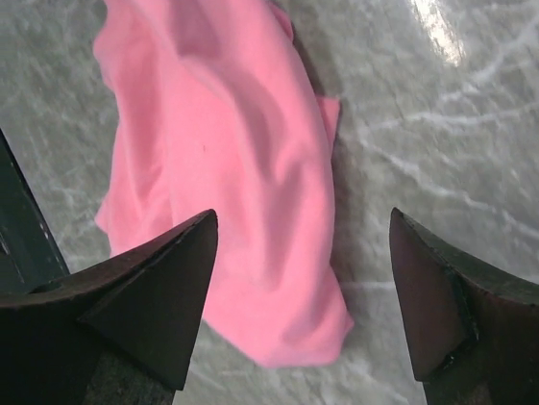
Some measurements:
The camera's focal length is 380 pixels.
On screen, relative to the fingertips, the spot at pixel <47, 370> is lower.
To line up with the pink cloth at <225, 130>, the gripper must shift left.
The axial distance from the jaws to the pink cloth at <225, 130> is 7.2 cm.
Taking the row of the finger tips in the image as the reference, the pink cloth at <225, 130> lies above it.
